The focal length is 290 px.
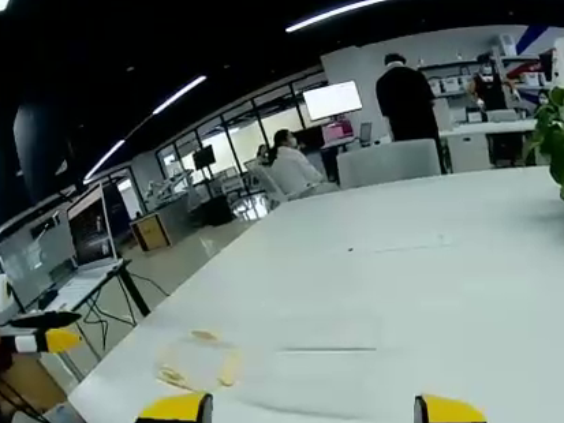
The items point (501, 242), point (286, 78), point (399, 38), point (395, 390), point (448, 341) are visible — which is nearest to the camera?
point (395, 390)

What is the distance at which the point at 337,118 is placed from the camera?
3.46 m

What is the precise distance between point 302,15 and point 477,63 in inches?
115.53

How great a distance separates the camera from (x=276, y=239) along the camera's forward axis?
91.9 cm

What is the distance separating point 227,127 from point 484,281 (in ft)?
19.57

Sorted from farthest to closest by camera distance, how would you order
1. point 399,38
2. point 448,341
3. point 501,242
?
point 399,38, point 501,242, point 448,341

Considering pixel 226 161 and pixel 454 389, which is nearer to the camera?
pixel 454 389

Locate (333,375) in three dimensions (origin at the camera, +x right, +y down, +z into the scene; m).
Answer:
(0.063, 0.205, 0.314)

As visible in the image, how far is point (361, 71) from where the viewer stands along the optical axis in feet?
15.26

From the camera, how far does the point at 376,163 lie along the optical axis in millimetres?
1180

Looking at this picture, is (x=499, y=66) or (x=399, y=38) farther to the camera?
(x=399, y=38)

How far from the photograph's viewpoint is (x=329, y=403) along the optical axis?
0.28 m

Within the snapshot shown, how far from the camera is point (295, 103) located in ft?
18.26

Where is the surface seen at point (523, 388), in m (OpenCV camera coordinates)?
(0.251, 0.173, 0.176)

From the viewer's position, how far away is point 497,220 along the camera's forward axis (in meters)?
0.53

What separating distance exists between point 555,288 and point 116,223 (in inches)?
251.81

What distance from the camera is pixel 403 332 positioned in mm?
343

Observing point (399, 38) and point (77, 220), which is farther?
point (399, 38)

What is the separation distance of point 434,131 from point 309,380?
8.124 ft

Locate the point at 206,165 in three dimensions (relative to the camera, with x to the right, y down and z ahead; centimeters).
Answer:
(-134.8, -84.7, 503.8)

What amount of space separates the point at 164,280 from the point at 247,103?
4.02 m

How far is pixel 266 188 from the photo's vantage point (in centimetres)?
270.3

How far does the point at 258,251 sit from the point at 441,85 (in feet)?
15.10
